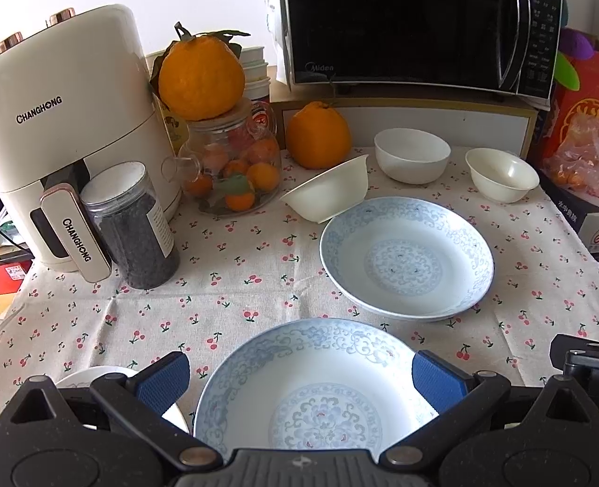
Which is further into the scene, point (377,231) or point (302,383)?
point (377,231)
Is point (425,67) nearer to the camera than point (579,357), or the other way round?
point (579,357)
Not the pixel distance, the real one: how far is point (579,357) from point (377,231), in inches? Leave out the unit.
11.4
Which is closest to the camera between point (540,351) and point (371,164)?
point (540,351)
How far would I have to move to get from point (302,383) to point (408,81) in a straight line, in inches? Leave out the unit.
17.5
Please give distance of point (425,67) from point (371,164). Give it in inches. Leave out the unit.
7.0
